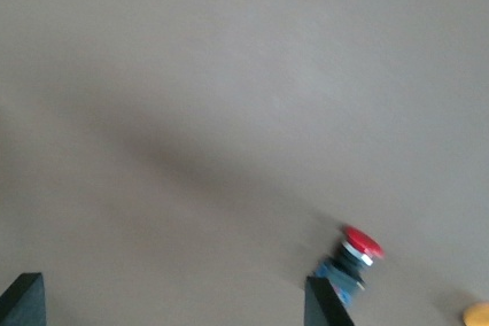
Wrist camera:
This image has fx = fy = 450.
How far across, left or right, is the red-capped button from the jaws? right 15.4 centimeters
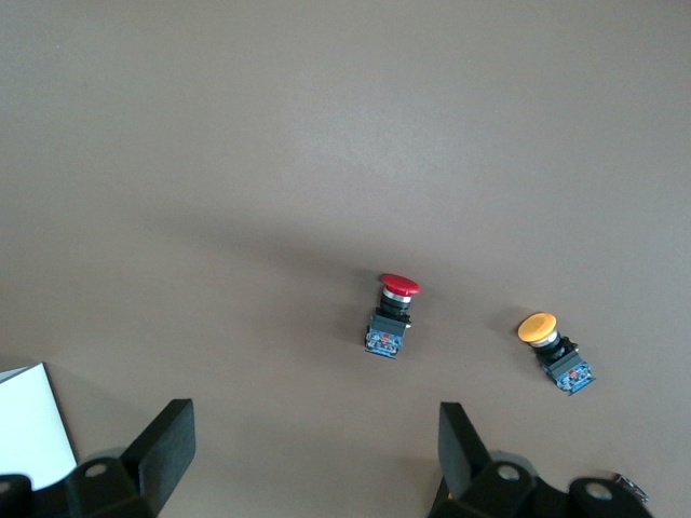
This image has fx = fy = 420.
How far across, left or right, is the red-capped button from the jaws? right 6.3 centimeters
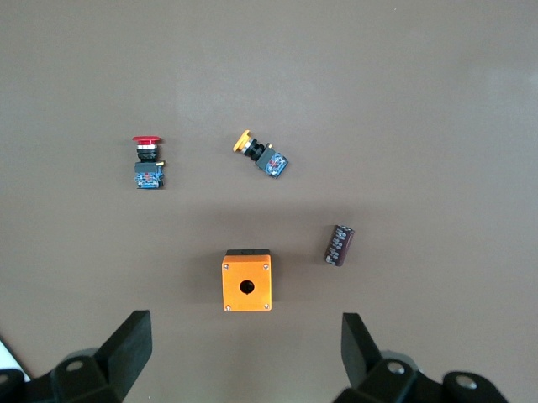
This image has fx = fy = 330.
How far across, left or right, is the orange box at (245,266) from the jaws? left 2.3 centimeters
